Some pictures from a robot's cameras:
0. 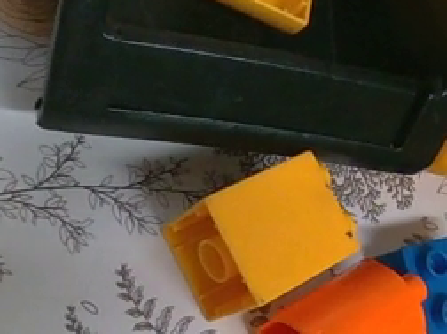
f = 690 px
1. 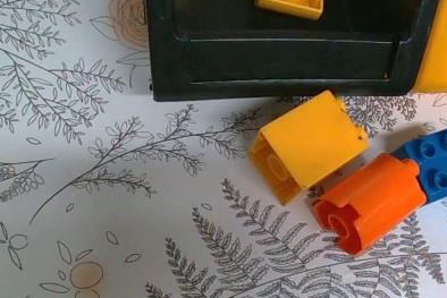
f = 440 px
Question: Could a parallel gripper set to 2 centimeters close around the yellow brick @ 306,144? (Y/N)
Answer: N

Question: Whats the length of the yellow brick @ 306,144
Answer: 4.8 centimeters end to end.

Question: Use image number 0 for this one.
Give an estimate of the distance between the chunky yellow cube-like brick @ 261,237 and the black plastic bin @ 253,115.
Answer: ~3.4 centimeters

